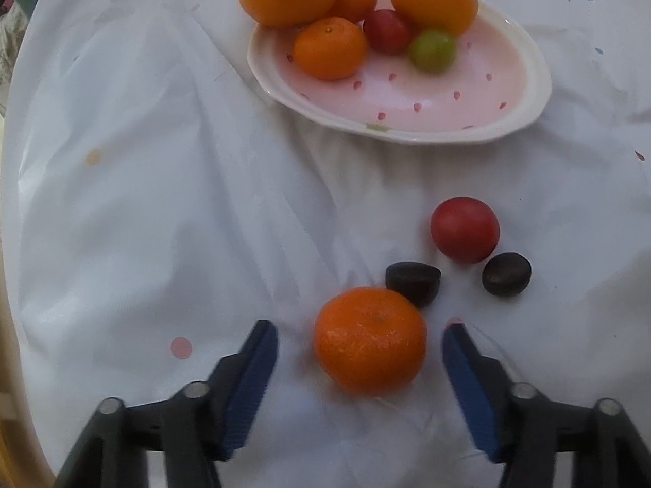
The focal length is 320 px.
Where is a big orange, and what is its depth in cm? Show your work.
Location: (370, 333)
Edge pixels: (313, 341), (425, 341)
Size in the image = 425 - 313 = 112 px
True size: about 4.1 cm
Distance = focal length * true size / size in the image = 320 * 4.1 / 112 = 11.7 cm
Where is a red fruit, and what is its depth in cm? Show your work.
Location: (464, 224)
Edge pixels: (440, 204), (489, 254)
Size in the image = sqrt((489 - 440)^2 + (254 - 204)^2) = 70 px
True size: about 3.2 cm
Distance = focal length * true size / size in the image = 320 * 3.2 / 70 = 14.6 cm
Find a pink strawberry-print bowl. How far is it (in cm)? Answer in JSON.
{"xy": [495, 89], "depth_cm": 18.0}
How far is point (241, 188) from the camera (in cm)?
14.5
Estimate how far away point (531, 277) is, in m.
0.14
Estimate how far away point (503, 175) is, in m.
0.16
